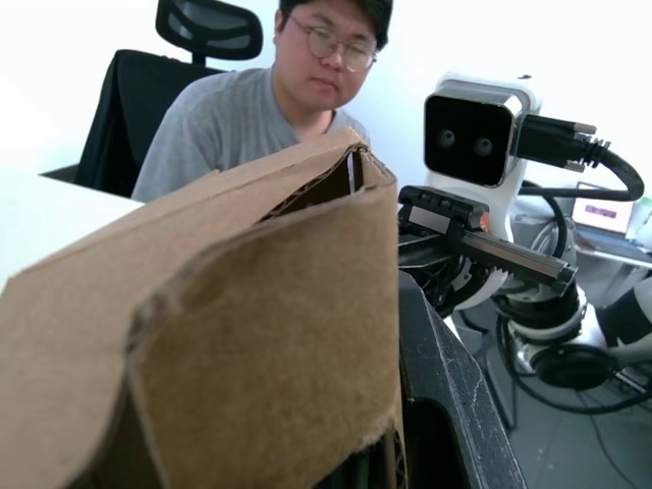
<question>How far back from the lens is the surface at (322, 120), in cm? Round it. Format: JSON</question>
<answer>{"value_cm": 80}</answer>
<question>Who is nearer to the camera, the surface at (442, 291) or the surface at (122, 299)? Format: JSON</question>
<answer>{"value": "surface at (122, 299)"}</answer>
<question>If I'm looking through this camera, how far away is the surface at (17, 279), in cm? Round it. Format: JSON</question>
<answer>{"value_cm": 7}</answer>
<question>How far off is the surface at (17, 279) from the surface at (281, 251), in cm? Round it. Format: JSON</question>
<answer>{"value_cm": 5}</answer>
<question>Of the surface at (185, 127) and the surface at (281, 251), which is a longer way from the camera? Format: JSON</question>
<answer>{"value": "surface at (185, 127)"}</answer>
